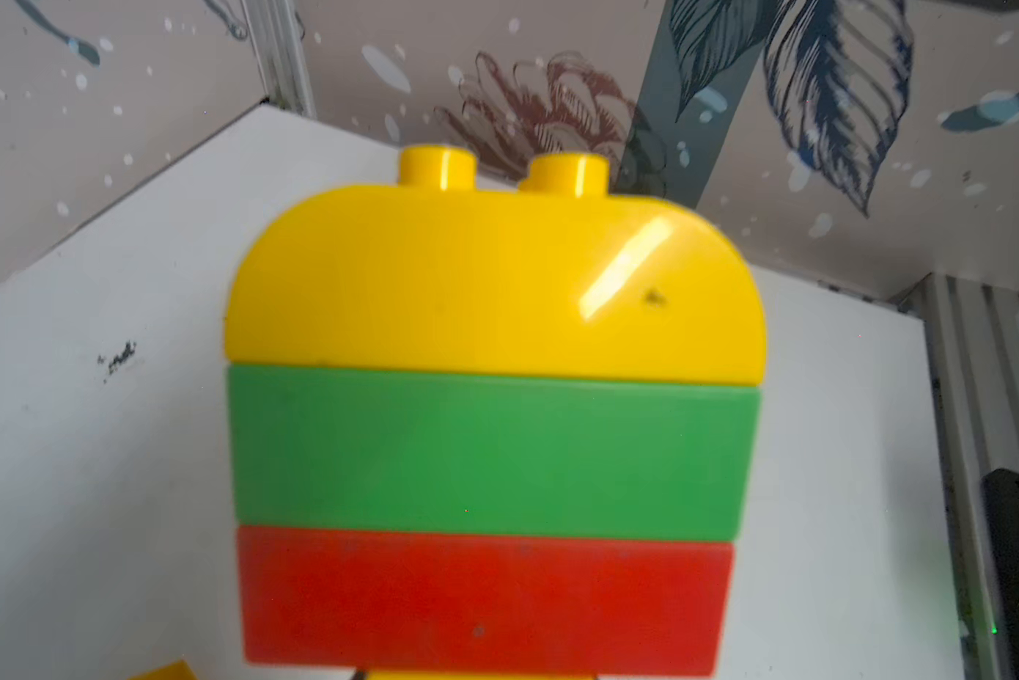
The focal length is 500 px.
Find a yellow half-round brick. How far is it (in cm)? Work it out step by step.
Pixel: (535, 284)
Edge pixels: (246, 258), (753, 280)
Size in pixels = sqrt((753 - 246)^2 + (280 - 258)^2) = 507 px
Physical size ≈ 6.2 cm
Depth = focal length * physical size / size in pixels = 500 * 6.2 / 507 = 6.1 cm
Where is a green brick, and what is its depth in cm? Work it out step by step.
Pixel: (418, 452)
Edge pixels: (231, 444), (748, 465)
Size in pixels = sqrt((748 - 231)^2 + (465 - 444)^2) = 517 px
Physical size ≈ 6.6 cm
Depth = focal length * physical size / size in pixels = 500 * 6.6 / 517 = 6.4 cm
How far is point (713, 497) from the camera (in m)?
0.064
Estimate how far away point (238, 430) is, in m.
0.063
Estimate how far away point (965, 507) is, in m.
0.326
